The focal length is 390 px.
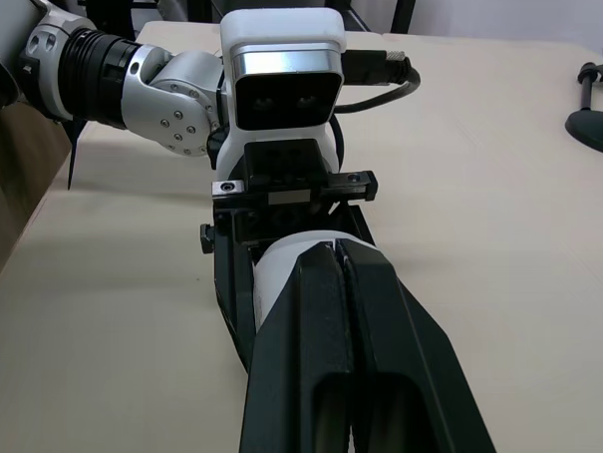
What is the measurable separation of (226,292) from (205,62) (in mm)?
166

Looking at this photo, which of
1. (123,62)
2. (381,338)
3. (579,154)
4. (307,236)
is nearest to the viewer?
(381,338)

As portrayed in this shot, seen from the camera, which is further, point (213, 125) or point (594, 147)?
point (594, 147)

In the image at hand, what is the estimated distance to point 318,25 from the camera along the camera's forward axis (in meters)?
0.137

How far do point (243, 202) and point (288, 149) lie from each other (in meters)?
0.030

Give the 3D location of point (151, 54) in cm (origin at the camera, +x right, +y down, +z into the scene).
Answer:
(-9.2, -10.6, 23.6)

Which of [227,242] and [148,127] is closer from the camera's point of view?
[227,242]

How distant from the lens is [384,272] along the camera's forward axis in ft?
0.240

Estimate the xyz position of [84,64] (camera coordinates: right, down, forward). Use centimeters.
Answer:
(-13.2, -9.8, 23.1)

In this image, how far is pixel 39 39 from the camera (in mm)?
229

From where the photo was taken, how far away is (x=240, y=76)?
0.134m

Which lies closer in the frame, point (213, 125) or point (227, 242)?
point (227, 242)

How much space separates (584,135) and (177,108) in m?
0.431

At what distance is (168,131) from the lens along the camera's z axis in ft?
0.810

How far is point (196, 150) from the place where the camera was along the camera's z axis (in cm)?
25.5

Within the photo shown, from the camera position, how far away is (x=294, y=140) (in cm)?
17.1

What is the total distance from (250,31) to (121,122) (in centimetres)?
15.6

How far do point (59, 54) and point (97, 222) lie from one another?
0.107m

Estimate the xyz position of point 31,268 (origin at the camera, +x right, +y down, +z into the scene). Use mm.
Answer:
(-165, 26, 231)

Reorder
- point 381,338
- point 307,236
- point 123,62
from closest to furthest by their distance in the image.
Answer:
point 381,338
point 307,236
point 123,62

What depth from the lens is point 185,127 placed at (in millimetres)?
241

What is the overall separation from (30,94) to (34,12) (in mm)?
49

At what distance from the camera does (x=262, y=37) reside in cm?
13.3
